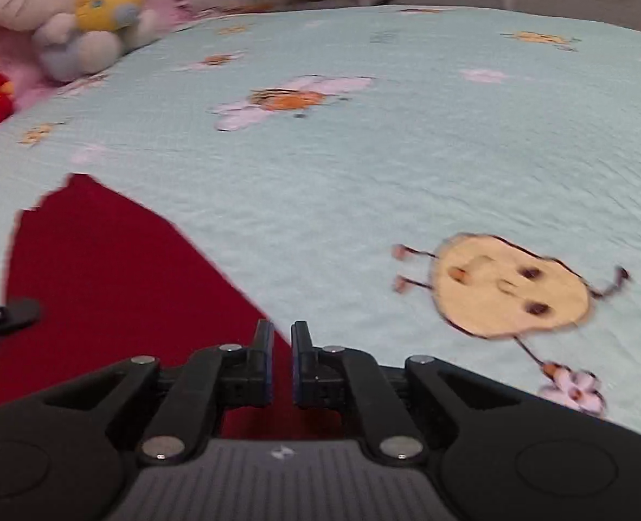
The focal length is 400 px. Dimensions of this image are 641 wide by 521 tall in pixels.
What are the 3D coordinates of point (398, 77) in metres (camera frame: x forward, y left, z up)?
(0.447, -0.098, 0.219)

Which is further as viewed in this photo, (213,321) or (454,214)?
(454,214)

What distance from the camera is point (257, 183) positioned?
0.312 metres

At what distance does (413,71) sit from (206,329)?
1.350 feet

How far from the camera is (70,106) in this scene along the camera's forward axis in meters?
0.664

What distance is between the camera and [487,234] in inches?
9.16

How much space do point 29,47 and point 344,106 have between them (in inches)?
43.92

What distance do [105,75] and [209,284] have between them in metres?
0.891

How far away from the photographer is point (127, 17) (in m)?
0.864

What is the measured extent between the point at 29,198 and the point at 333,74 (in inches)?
16.14

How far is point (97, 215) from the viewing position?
0.974 feet

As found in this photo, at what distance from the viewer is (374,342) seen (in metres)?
0.190

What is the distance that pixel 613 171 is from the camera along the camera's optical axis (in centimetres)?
25.7

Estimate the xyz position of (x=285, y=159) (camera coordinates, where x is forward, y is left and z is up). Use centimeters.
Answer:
(33.4, 2.9, 8.6)

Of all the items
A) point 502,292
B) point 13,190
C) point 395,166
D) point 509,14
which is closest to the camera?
point 502,292

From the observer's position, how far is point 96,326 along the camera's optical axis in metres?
0.209

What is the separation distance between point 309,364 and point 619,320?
0.175m

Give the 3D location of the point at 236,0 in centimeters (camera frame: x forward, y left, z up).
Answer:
(186.2, 44.1, 143.4)

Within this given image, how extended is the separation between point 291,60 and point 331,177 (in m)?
0.371

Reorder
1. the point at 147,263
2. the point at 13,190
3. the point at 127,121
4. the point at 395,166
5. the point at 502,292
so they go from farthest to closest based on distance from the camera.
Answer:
the point at 127,121
the point at 13,190
the point at 395,166
the point at 147,263
the point at 502,292

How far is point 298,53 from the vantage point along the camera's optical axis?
0.600 metres

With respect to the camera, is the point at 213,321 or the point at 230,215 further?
the point at 230,215

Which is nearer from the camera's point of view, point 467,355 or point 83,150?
point 467,355
